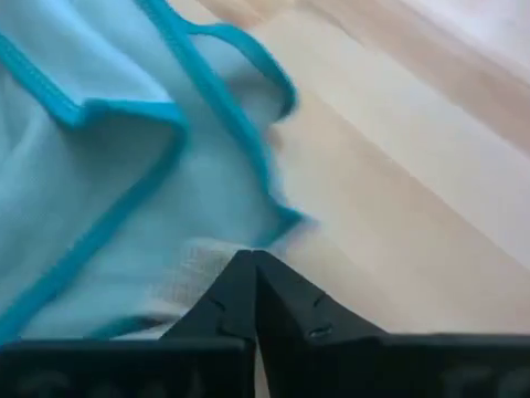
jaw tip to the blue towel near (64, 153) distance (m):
0.072
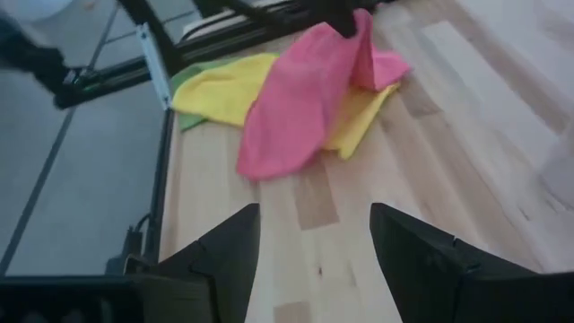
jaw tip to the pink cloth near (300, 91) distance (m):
0.319
